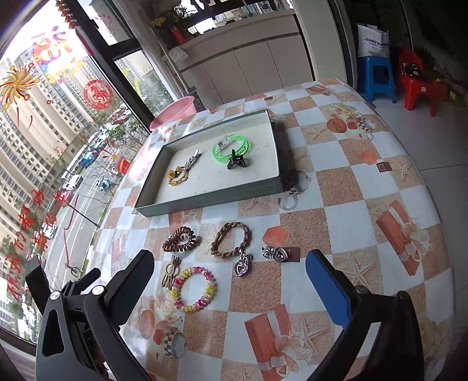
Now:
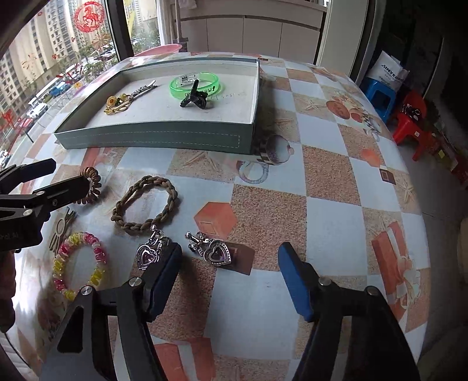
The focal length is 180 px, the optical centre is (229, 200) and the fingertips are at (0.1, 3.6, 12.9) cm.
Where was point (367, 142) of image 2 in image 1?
[364, 145]
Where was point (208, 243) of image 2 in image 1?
[273, 250]
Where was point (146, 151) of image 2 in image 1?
[218, 207]
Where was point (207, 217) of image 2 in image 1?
[269, 237]
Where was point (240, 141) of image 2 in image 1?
[275, 186]
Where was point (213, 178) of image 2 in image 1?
[266, 213]
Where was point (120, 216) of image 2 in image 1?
[216, 251]
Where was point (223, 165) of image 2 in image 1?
[270, 203]
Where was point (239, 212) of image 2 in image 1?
[286, 229]
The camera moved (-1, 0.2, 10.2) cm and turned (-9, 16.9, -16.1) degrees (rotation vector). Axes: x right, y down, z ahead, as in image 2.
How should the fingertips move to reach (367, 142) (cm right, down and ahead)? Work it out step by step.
Match in image 1: (364, 145)
Lens distortion: large, but it has little effect on this depth
Without the rotation = (364, 145) rotated by (9, -16.9, 16.1) degrees = (310, 153)
Shift in x = 310 - 367 = -57 px
Pixels from centre = 310 - 229 = 81 px
Depth = (focal length * move right - pixels from centre * move ahead) / shift = (180 * (-1) - 81 * 10.2) / (-57) = (-180 - 826.2) / (-57) = -1006.2 / (-57) = 17.7 cm
Right of the camera ≈ 18.4 cm
Down from the camera ≈ -7.7 cm
Offset = (right, down, depth) - fingertips = (18.4, -7.7, 17.7) - (0.1, 3.6, 12.9) = (18.3, -11.3, 4.8) cm
If I closed now, would that point be between the fingertips? no
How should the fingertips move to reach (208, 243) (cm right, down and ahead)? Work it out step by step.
Match in image 1: (273, 250)
Lens distortion: too large to triangulate
Estimated depth ≈ 12.3 cm
Right of the camera = (x - centre x) * depth / focal length = (208 - 229) * 12.3 / 180 = -1.4 cm
Down from the camera = (y - centre y) * depth / focal length = (243 - 200) * 12.3 / 180 = 2.9 cm
Offset = (right, down, depth) - fingertips = (-1.4, 2.9, 12.3) - (0.1, 3.6, 12.9) = (-1.5, -0.7, -0.6) cm
If I closed now, would that point be between the fingertips? yes
